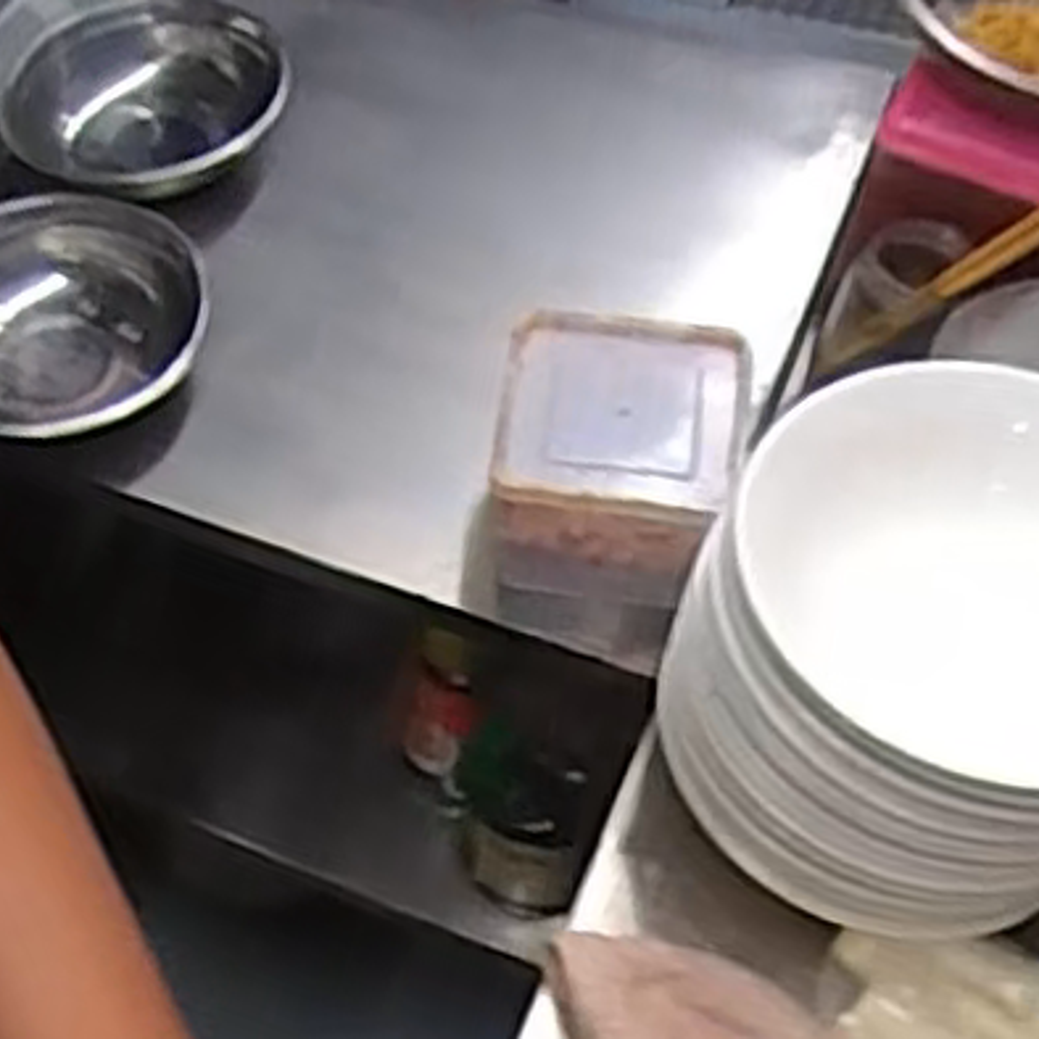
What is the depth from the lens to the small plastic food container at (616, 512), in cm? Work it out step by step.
Edge pixels: (639, 317), (583, 648)
Real size across the view ≈ 16.8 cm
Size in the image = √((639 − 583)² + (648 − 317)²) = 336 px
Focal length ≈ 1610 px
Distance = focal length × real size / size in the image = 1610 × 16.8 / 336 = 80.5 cm
